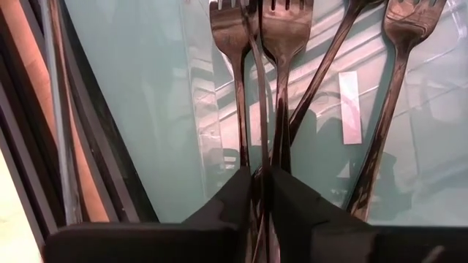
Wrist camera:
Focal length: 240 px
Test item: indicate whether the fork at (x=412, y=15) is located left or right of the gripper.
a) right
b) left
a
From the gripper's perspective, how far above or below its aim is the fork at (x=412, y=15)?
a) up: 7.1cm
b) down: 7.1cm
a
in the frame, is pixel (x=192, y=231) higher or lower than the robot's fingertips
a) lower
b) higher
a
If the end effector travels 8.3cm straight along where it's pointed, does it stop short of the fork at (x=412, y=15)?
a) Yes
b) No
b
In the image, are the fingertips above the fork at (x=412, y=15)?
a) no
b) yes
a
